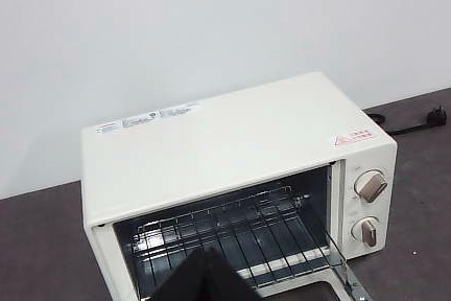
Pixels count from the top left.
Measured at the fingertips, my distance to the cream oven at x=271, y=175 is 40.5 cm.
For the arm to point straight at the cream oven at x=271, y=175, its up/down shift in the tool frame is 11.9 cm down.
